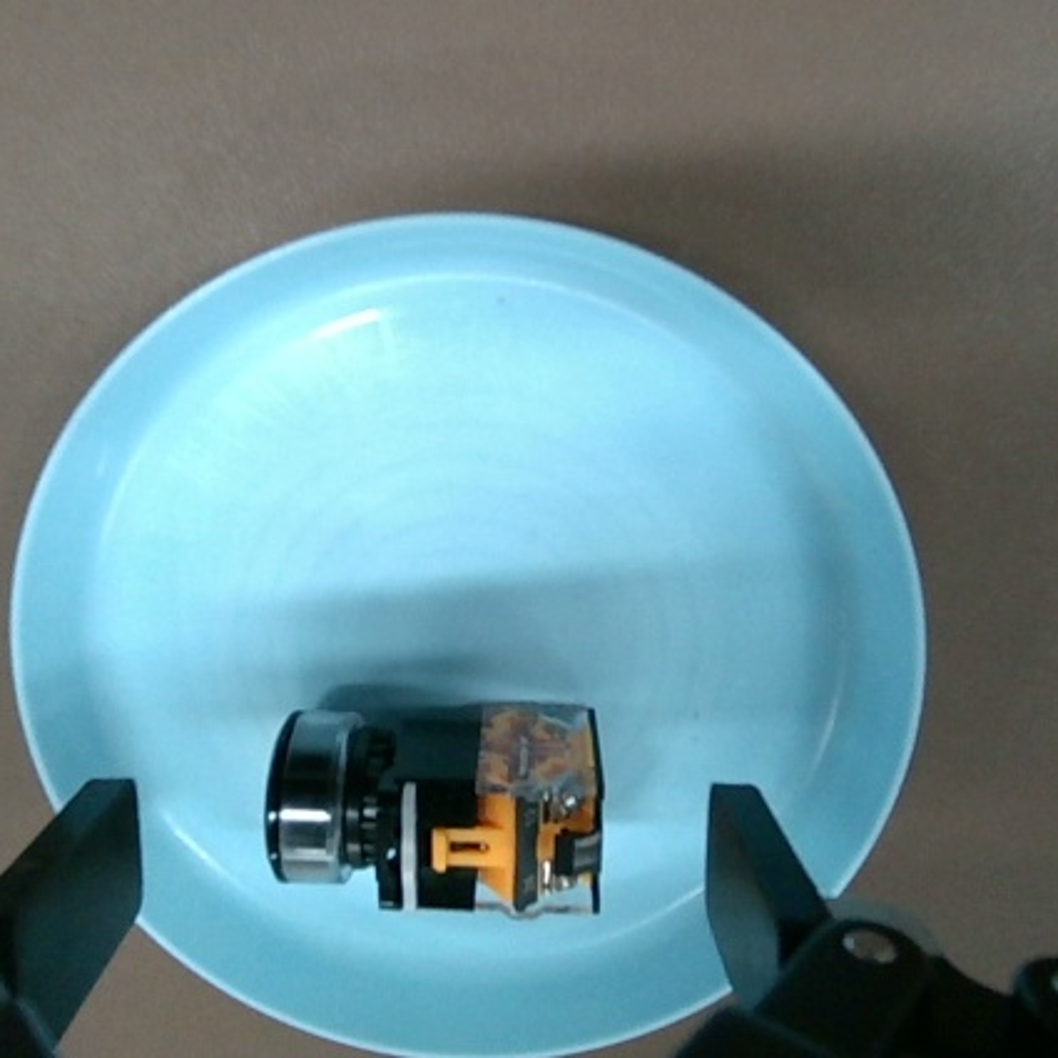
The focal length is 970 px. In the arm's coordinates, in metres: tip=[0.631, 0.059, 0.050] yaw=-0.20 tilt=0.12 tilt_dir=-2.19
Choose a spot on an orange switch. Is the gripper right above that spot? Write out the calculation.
Orange switch: at (439, 815)
Where the gripper would land: (436, 764)
Offset right in the image ≈ 0.000 m
Offset up in the image ≈ -0.007 m
Image right, in the arm's axes = (cos(yaw), sin(yaw)) = (cos(-0.20), sin(-0.20)) = (0.980, -0.199)
Image up, in the arm's axes = (-sin(yaw), cos(yaw)) = (0.199, 0.980)
Move = offset right × image right + offset up × image up = 0.000 × (0.980, -0.199) + (-0.007) × (0.199, 0.980) = (-0.001, -0.007) m
Target = tip + move = (0.631, 0.059) + (-0.001, -0.007) = (0.630, 0.052) m
Length of the move = √((-0.001)² + (-0.007)²) = 0.007 m
Lined up (within 0.02 m)? 0.007 < 0.02, so yes
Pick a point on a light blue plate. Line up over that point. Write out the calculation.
Light blue plate: at (454, 436)
Where the gripper would land: (436, 764)
Offset right in the image ≈ 0.003 m
Offset up in the image ≈ 0.062 m
Image right, in the arm's axes = (cos(yaw), sin(yaw)) = (cos(-0.20), sin(-0.20)) = (0.980, -0.199)
Image up, in the arm's axes = (-sin(yaw), cos(yaw)) = (0.199, 0.980)
Move = offset right × image right + offset up × image up = 0.003 × (0.980, -0.199) + 0.062 × (0.199, 0.980) = (0.015, 0.060) m
Target = tip + move = (0.631, 0.059) + (0.015, 0.060) = (0.646, 0.119) m
Length of the move = √(0.015² + 0.060²) = 0.062 m
Already lined up (within 0.02 m)? 0.062 ≥ 0.02, so no
